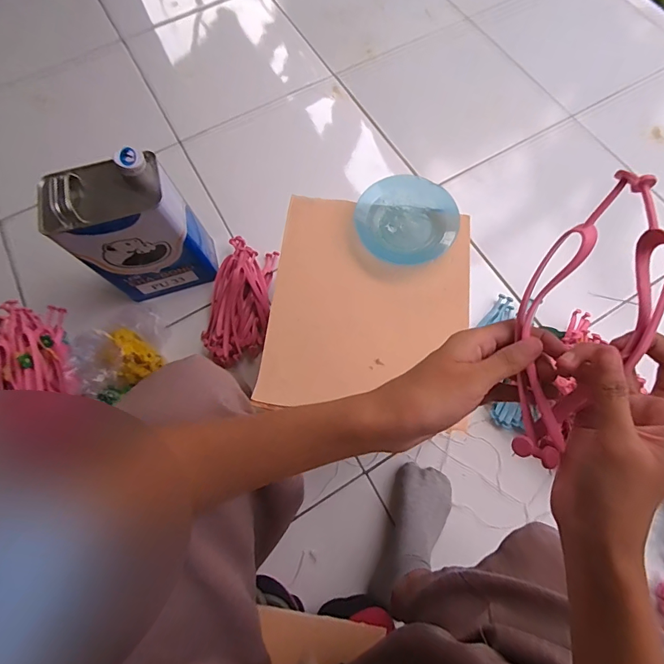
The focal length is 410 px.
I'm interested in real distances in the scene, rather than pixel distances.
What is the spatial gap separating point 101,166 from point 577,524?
0.681m

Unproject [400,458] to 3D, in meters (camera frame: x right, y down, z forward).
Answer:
(0.113, 0.196, 0.655)

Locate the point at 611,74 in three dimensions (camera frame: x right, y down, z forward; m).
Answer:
(0.645, -0.592, 0.842)

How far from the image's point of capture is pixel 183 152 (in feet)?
2.872

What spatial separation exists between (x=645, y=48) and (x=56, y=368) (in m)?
1.358

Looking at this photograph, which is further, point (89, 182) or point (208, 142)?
point (208, 142)

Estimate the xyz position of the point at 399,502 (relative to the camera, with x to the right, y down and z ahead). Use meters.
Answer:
(0.103, 0.246, 0.615)

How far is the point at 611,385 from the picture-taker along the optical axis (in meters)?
0.215

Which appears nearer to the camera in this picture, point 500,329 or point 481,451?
point 500,329

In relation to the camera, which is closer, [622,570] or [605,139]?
[622,570]

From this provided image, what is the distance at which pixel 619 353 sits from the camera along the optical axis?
22.0cm

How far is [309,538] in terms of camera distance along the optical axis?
646 mm

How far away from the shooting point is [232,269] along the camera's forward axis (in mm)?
720

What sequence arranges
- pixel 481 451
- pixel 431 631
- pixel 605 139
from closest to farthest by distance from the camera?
pixel 431 631 < pixel 481 451 < pixel 605 139

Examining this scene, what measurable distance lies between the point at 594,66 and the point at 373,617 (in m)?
1.167

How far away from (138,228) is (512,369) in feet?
1.788

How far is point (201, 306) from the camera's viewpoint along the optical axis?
2.590ft

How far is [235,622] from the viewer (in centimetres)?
38.8

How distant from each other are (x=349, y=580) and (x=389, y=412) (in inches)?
19.49

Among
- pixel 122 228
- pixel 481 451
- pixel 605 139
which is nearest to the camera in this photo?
pixel 122 228

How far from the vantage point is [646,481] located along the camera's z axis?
0.201 m

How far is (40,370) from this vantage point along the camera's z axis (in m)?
0.629

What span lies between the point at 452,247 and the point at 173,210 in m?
0.402
